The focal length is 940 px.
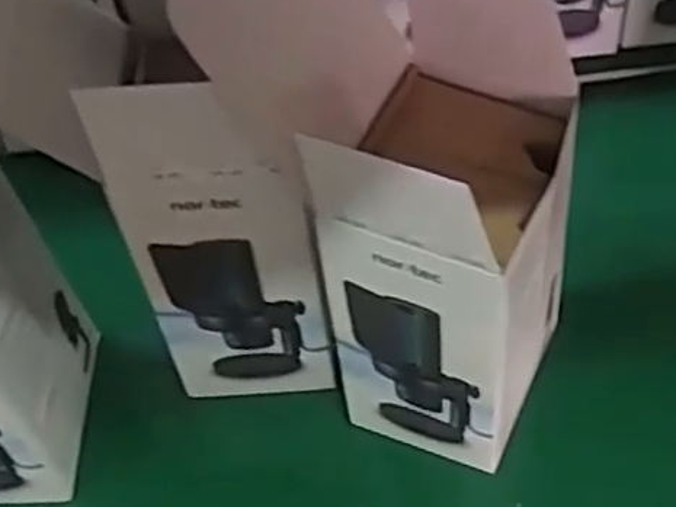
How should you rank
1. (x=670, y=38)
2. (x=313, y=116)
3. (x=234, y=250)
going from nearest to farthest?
(x=313, y=116) → (x=234, y=250) → (x=670, y=38)

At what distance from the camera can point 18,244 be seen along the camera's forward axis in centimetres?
63.4

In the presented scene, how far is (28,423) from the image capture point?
63.1 centimetres

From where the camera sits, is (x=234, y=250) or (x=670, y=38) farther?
(x=670, y=38)

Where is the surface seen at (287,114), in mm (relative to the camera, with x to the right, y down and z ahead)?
(-26, -74, 516)

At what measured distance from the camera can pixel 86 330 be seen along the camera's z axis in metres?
0.759

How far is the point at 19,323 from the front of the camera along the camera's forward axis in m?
0.629

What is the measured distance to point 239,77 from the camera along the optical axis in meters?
0.493

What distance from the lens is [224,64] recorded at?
1.603ft

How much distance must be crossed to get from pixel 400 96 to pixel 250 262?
0.464 ft

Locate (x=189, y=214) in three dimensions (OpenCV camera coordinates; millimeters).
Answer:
(-88, -22, 576)

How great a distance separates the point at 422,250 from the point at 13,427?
11.97 inches

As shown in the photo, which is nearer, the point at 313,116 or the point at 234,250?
the point at 313,116

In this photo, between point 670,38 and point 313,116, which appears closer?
point 313,116

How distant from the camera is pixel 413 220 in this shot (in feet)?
1.592

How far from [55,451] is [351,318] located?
9.64 inches

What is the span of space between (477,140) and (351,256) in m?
0.104

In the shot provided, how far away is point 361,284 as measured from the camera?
55.6 centimetres

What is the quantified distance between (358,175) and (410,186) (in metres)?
0.028

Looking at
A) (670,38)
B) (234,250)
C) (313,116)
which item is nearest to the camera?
(313,116)

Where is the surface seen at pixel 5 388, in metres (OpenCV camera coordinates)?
(-0.209, 0.086, 0.604)

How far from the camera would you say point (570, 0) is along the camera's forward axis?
88.1 centimetres
